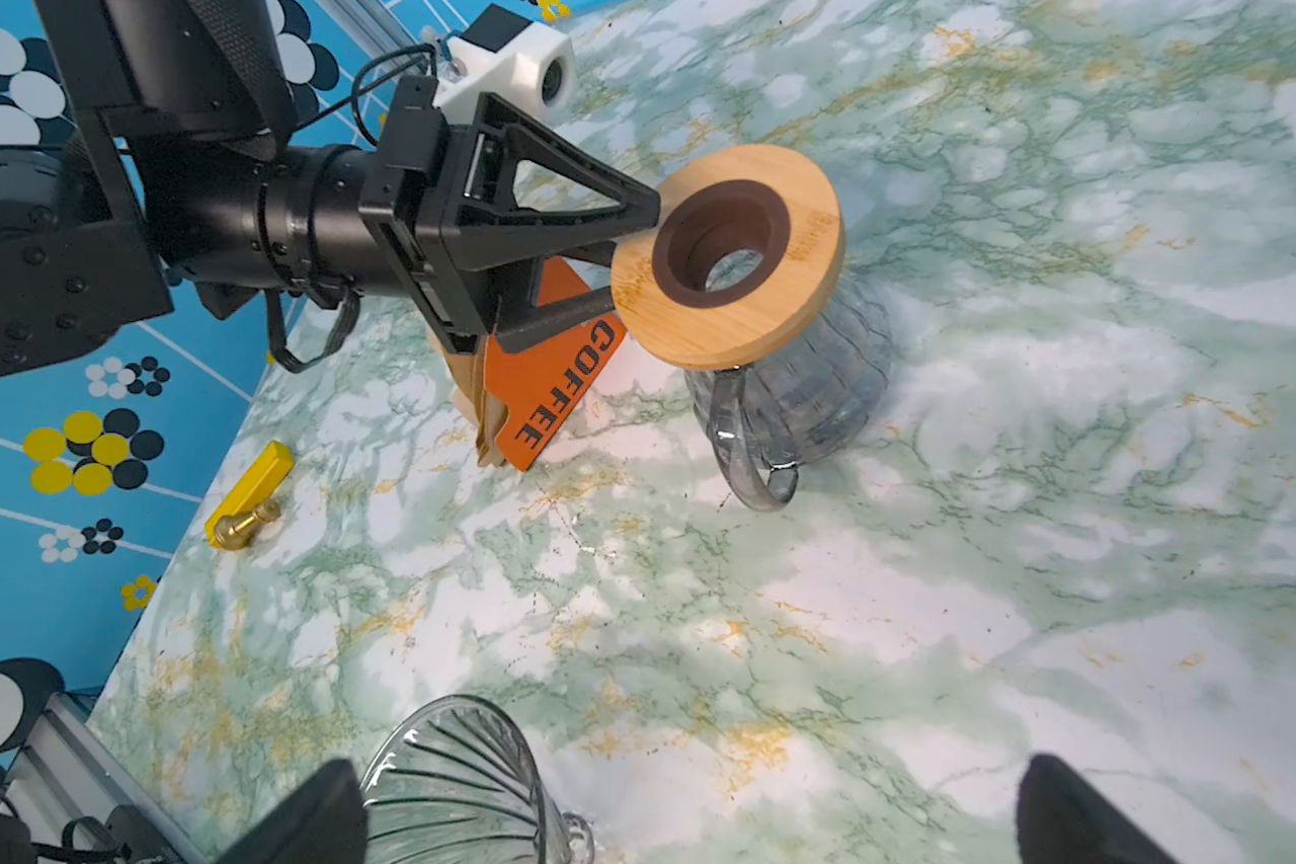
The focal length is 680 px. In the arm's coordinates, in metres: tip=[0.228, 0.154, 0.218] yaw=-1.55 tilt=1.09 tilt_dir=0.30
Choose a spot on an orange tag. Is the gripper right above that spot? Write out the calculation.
Orange tag: pixel (542, 382)
Going straight down, the gripper lands at: (942, 828)
Gap right in the image: about -0.182 m
Gap up in the image: about 0.219 m
Image right, in the arm's axes = (cos(yaw), sin(yaw)) = (cos(-1.55), sin(-1.55)) = (0.021, -1.000)
Image up, in the arm's axes = (-sin(yaw), cos(yaw)) = (1.000, 0.021)
Move = gap right * image right + gap up * image up = -0.182 * (0.021, -1.000) + 0.219 * (1.000, 0.021) = (0.215, 0.187) m
Target = tip + move = (0.228, 0.154) + (0.215, 0.187) = (0.443, 0.341) m
Distance to move = sqrt(0.215^2 + 0.187^2) = 0.285 m
Lined up (within 0.02 m)? 0.285 >= 0.02, so no
